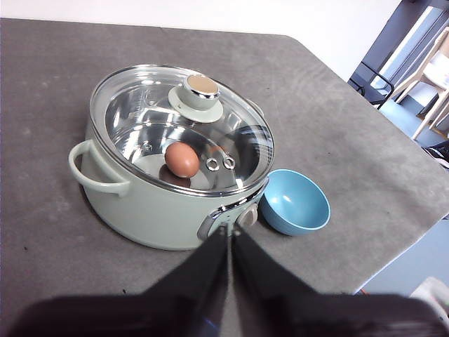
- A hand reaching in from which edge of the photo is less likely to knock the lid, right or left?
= right
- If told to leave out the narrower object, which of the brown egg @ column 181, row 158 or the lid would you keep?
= the lid
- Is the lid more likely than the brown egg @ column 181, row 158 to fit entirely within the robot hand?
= no
